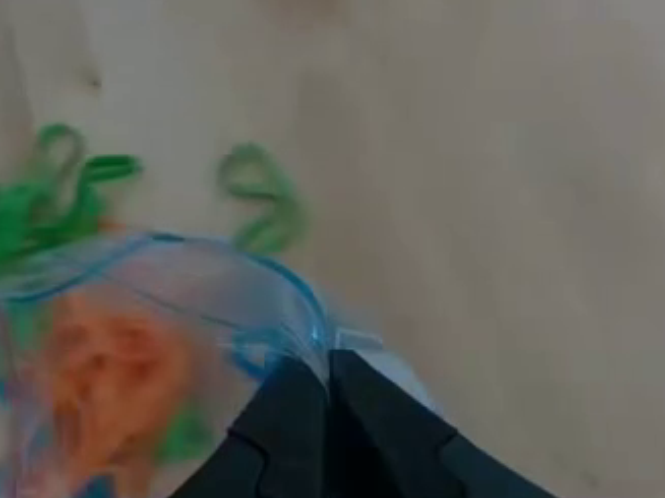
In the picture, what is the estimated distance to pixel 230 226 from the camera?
0.983ft

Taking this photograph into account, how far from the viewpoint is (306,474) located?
0.064 metres

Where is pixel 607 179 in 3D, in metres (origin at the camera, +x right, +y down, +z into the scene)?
(0.113, -0.029, 0.290)

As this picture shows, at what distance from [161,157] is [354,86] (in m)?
0.098

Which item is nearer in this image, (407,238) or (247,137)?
(407,238)

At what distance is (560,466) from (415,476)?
0.706 ft

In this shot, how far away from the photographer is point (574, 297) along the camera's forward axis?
0.903ft

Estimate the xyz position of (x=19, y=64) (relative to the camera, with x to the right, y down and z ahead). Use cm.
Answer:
(-17.0, -10.1, 34.2)

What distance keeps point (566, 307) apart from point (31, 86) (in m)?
0.282

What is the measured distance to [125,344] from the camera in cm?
28.6

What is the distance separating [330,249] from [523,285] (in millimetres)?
81

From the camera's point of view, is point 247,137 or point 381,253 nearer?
point 381,253

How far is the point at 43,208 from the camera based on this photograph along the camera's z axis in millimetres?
312

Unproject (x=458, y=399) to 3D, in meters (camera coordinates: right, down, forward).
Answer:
(0.049, 0.059, 0.267)

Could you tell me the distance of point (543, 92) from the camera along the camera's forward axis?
12.00 inches

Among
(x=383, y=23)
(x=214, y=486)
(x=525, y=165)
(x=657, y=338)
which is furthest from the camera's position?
(x=383, y=23)

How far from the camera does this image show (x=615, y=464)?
25.5cm

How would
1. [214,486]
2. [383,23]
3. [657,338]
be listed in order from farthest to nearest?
1. [383,23]
2. [657,338]
3. [214,486]

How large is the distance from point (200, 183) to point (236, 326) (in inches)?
2.83

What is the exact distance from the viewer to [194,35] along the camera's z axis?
0.335 metres

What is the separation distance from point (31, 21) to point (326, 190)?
198 millimetres

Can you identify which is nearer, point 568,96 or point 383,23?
point 568,96

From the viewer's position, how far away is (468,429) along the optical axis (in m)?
0.263
